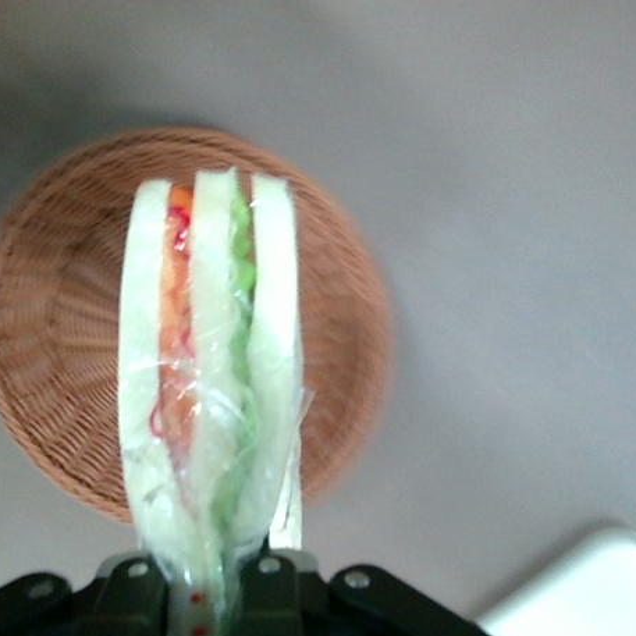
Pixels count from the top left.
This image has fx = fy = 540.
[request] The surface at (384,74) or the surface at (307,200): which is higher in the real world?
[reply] the surface at (307,200)
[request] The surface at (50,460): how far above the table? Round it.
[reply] 2 inches
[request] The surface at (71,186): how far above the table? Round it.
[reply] 2 inches
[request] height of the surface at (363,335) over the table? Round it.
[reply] 2 inches
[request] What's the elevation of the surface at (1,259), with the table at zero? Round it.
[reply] 2 inches
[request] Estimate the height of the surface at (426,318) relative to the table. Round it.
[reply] 0 inches
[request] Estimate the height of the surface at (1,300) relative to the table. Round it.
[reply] 2 inches
